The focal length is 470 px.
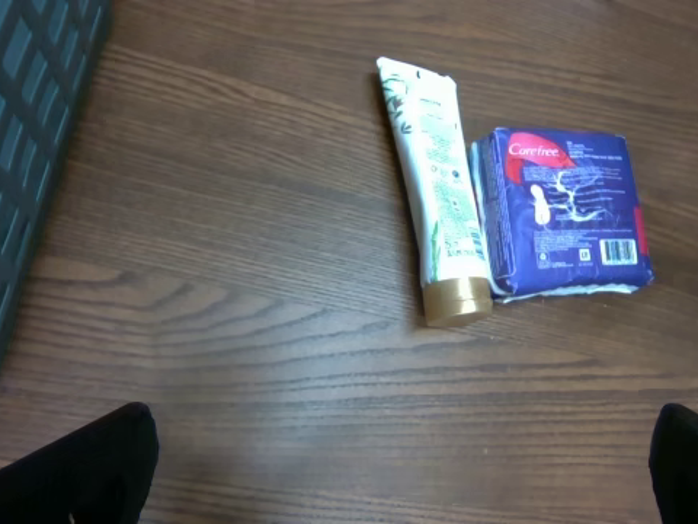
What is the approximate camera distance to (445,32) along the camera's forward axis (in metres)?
0.418

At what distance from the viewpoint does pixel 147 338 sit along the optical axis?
12.50 inches

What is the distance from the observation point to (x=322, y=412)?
0.323 m

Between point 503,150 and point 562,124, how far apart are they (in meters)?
0.125

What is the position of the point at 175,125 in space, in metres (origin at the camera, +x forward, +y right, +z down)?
(0.355, -0.124, -0.098)

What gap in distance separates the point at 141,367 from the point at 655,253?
0.423 meters

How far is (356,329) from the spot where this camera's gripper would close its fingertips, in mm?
246

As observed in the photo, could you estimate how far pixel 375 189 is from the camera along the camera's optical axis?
36.9cm

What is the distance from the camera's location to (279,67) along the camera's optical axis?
0.381 m

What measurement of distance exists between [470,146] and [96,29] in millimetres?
282

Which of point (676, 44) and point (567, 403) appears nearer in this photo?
point (567, 403)

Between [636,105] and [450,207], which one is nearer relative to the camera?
[450,207]

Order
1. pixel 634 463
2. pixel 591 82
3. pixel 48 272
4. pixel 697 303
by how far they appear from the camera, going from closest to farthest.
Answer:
1. pixel 48 272
2. pixel 634 463
3. pixel 697 303
4. pixel 591 82

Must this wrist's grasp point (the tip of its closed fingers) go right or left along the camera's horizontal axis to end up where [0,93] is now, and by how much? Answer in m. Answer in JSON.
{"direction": "left", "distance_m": 0.167}

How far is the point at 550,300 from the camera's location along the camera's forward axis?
0.372m

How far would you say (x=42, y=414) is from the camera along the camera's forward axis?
0.298 metres

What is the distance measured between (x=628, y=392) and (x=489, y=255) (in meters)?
0.172

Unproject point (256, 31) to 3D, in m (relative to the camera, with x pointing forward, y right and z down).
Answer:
(0.385, -0.073, -0.184)

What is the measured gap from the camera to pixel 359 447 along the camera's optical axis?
12.66 inches

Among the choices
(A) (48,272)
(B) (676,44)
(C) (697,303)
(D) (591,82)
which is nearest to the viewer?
(A) (48,272)

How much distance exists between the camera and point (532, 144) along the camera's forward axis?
13.31 inches

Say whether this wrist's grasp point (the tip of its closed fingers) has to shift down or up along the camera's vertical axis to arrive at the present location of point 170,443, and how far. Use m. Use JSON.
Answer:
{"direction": "down", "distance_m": 0.079}

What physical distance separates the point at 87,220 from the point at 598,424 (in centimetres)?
40.1

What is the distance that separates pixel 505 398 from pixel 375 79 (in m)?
0.276

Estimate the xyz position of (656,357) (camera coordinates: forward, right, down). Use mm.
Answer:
(376, 262, 81)

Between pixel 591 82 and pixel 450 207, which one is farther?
pixel 591 82

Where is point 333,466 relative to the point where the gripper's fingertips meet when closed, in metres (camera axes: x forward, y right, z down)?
(0.222, -0.018, 0.102)
